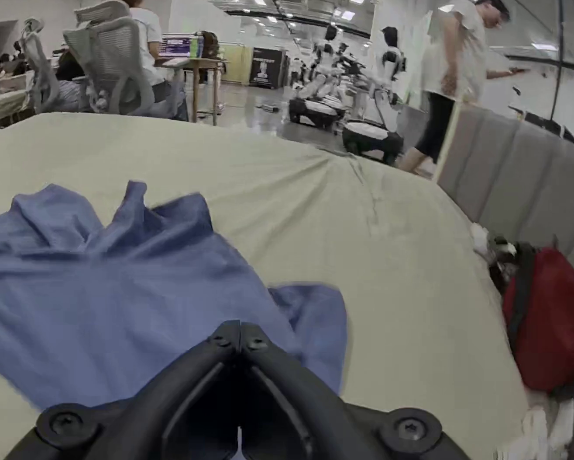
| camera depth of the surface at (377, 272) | 387 mm |
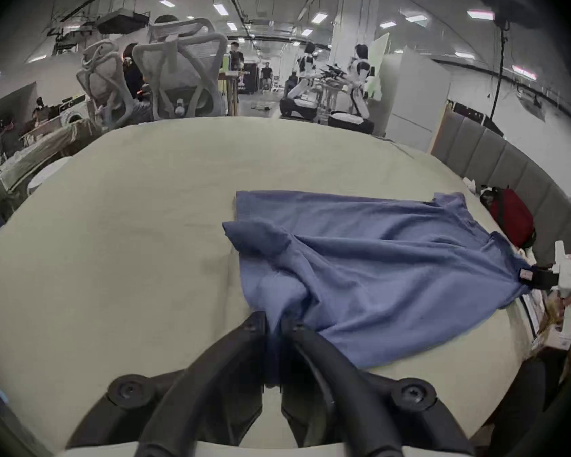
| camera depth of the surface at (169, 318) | 160 mm |
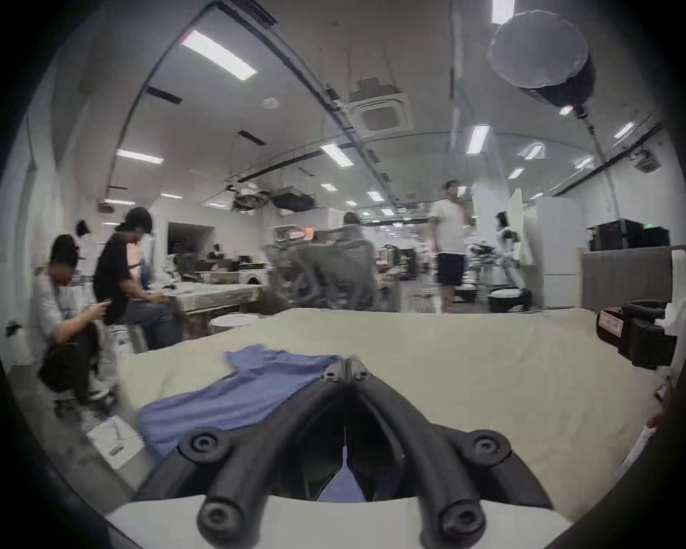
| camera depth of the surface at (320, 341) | 769 mm |
